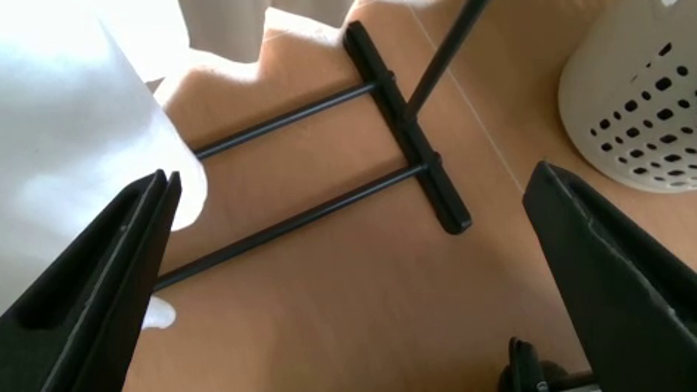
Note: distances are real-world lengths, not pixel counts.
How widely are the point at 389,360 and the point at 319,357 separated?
0.348 ft

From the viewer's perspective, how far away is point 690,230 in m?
0.852

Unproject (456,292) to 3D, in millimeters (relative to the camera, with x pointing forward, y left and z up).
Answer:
(766, -167, -151)

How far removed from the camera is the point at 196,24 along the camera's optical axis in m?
0.693

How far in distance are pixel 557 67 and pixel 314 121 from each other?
0.466 meters

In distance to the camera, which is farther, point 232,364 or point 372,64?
point 372,64

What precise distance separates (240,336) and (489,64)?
64.4 cm

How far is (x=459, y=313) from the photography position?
0.757 m

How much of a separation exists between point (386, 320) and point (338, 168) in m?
0.254

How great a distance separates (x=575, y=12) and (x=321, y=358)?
0.804 metres

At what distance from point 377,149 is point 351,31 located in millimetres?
214

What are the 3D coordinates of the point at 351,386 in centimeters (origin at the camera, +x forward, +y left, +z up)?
(70.5, -0.4, -28.0)

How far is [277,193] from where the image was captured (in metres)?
0.774

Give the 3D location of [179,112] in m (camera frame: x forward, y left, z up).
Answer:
(0.791, 0.284, 0.140)

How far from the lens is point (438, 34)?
90.6cm

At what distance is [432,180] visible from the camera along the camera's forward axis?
0.785 metres

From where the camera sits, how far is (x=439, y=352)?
2.415 feet

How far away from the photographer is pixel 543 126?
2.861ft

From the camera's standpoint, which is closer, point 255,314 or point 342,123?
point 255,314

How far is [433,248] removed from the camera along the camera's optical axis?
2.565ft

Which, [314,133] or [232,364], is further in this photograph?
[314,133]
